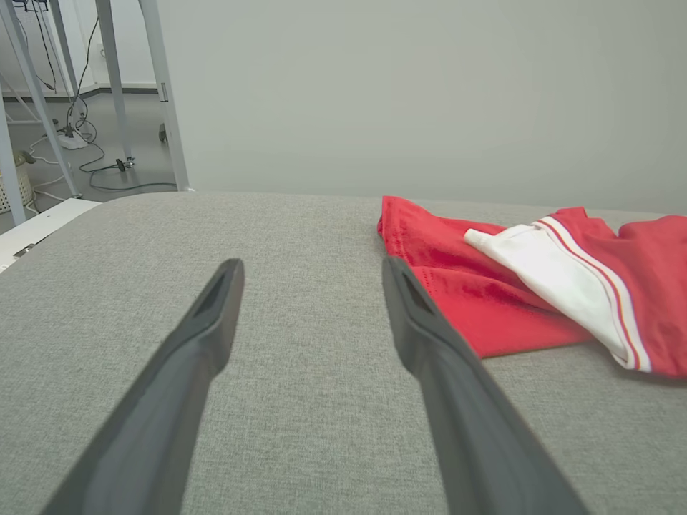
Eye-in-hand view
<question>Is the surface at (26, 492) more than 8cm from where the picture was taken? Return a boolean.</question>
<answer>true</answer>
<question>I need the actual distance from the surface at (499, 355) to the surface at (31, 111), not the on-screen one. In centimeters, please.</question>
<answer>296.2cm</answer>
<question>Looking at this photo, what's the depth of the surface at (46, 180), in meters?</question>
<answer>1.243m</answer>
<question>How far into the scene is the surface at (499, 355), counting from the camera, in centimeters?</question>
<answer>25.4cm</answer>
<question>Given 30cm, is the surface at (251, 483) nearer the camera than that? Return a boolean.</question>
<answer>true</answer>
